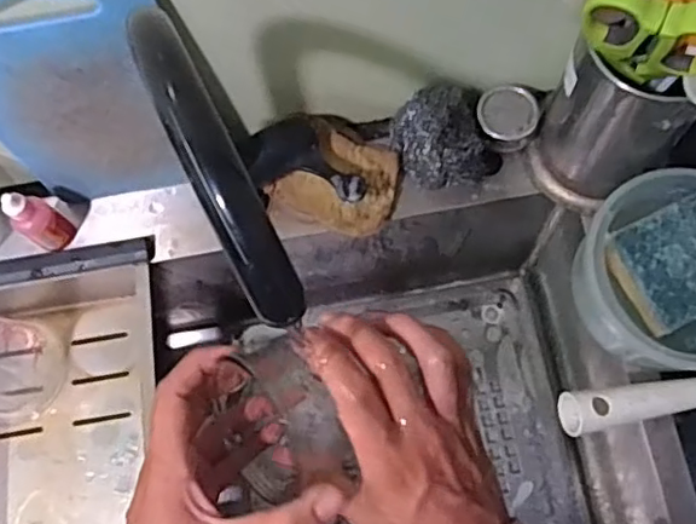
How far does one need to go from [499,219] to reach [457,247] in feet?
0.205

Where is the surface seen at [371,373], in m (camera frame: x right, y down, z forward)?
(0.013, 0.058, 0.380)

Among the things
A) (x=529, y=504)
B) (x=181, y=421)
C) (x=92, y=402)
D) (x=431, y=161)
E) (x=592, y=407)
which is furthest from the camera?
(x=529, y=504)

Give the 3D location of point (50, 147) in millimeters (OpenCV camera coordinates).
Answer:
(-218, -85, 533)

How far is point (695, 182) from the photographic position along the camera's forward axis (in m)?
0.504

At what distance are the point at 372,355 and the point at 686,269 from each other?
0.818 ft

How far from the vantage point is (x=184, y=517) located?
374mm

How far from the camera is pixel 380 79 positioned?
0.584 metres

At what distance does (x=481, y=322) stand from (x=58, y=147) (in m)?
0.441

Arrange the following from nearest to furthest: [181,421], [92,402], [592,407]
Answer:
[181,421], [592,407], [92,402]

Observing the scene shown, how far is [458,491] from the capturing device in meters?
0.386

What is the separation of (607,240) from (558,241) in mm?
152

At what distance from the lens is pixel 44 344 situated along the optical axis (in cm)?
62.9

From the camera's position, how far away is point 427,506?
378 millimetres

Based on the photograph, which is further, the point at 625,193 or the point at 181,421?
the point at 625,193

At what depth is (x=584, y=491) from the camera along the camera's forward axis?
0.694 meters

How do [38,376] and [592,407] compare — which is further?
[38,376]

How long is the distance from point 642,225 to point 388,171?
200 millimetres

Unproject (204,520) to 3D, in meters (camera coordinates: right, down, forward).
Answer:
(-0.072, 0.130, 0.371)

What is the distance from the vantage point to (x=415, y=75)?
58.3 cm

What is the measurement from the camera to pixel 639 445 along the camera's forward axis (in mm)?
544

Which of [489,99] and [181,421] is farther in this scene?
[489,99]

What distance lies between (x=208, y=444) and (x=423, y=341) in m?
0.146
